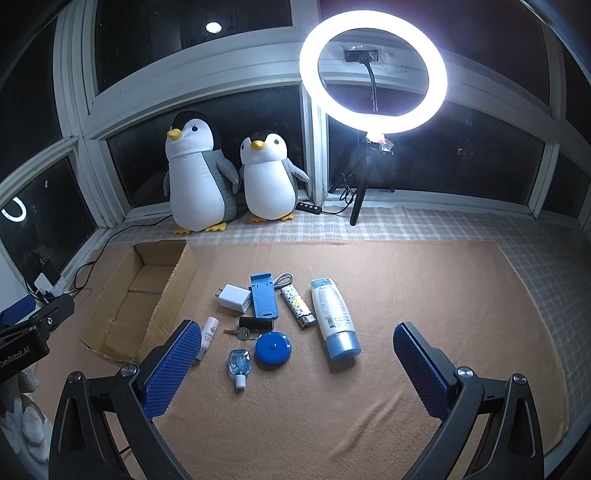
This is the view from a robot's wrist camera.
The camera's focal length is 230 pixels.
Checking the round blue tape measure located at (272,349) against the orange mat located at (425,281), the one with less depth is the round blue tape measure.
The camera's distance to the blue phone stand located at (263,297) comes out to 35.7 centimetres.
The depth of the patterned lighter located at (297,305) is 34.4 centimetres.
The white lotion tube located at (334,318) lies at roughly 30.3 centimetres from the camera.
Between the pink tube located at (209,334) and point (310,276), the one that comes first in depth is the pink tube located at (209,334).
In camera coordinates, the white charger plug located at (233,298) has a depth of 34.7 centimetres.
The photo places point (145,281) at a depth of 41.0 centimetres.
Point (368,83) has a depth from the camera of 36.1 centimetres.
